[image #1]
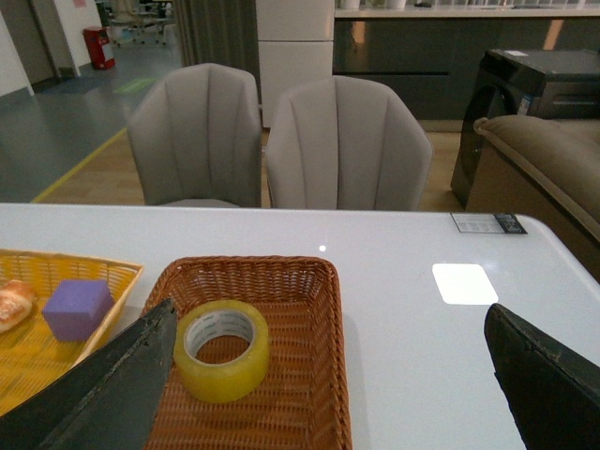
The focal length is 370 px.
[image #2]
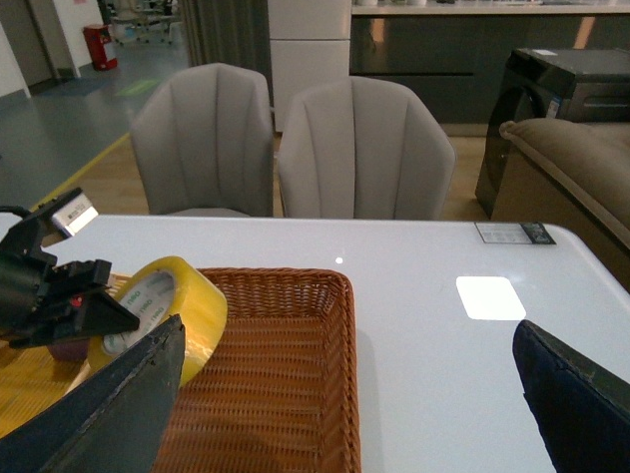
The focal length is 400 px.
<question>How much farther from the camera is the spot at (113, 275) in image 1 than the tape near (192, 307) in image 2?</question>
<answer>231 millimetres</answer>
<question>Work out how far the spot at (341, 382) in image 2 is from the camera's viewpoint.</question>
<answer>420 millimetres</answer>
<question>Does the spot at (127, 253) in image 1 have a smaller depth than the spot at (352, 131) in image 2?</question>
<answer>yes</answer>
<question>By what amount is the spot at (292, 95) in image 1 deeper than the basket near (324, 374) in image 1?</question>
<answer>590 millimetres</answer>
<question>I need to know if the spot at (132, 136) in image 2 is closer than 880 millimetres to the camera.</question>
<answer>no</answer>
